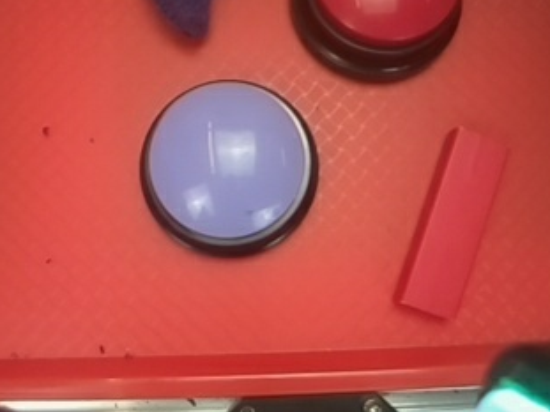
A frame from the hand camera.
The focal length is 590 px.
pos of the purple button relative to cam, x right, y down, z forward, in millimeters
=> -15, -31, 273
